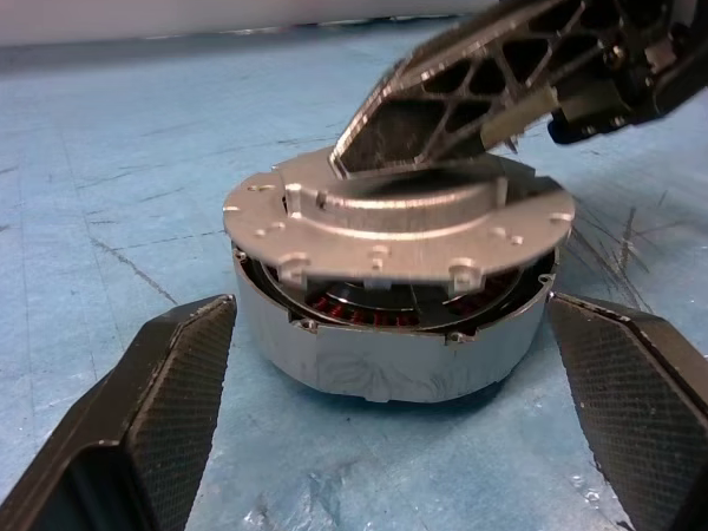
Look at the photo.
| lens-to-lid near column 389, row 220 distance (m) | 0.109 |
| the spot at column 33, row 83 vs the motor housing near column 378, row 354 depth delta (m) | 0.262 |
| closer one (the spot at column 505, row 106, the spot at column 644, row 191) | spot at column 505, row 106 |
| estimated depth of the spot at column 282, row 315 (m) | 0.111 |
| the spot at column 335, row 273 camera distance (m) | 0.103 |
